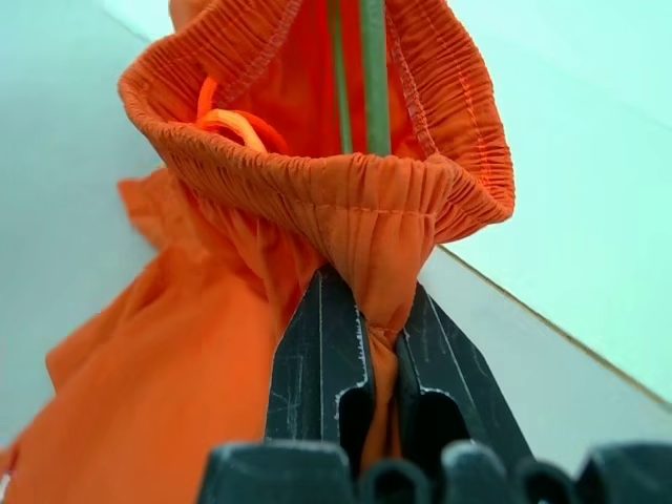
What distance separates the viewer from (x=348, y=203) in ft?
0.215

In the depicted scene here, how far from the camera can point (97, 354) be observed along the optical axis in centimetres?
22.9

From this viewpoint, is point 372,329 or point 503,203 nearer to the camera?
point 372,329

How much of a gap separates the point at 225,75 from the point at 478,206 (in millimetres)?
87

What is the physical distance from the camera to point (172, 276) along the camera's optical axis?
24.7cm

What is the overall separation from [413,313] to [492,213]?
37 millimetres

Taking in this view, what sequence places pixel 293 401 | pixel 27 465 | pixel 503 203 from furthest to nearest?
pixel 27 465
pixel 503 203
pixel 293 401

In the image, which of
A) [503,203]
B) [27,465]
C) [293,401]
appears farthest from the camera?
[27,465]

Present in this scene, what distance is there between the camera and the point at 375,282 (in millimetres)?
67

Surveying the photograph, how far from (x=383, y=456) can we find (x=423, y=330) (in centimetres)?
2.1

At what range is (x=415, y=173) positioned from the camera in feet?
0.206

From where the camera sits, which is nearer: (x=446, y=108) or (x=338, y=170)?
(x=338, y=170)

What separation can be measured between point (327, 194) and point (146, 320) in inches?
7.99

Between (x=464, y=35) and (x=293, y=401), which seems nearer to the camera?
(x=293, y=401)

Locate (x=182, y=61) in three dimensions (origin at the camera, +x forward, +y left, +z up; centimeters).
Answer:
(12.0, 4.3, 5.6)

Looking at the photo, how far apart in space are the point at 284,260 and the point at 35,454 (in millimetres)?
198

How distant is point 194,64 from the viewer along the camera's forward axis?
12.2 cm

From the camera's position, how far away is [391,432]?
0.216 ft

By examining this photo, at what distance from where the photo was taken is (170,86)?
0.120 meters

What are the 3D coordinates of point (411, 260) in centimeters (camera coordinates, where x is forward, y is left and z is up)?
(6.6, -1.3, -0.1)

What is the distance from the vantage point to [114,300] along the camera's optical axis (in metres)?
0.252

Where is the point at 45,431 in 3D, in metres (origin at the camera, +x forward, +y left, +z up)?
(0.217, 0.151, -0.095)
